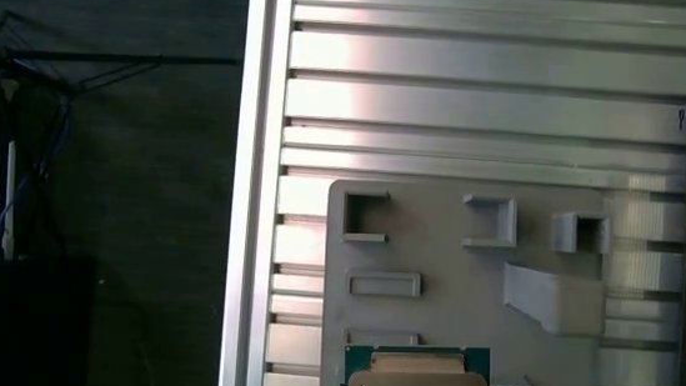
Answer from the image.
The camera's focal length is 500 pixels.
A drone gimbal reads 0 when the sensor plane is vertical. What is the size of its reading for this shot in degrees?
82°.

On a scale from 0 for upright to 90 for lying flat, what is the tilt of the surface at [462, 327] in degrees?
89°.

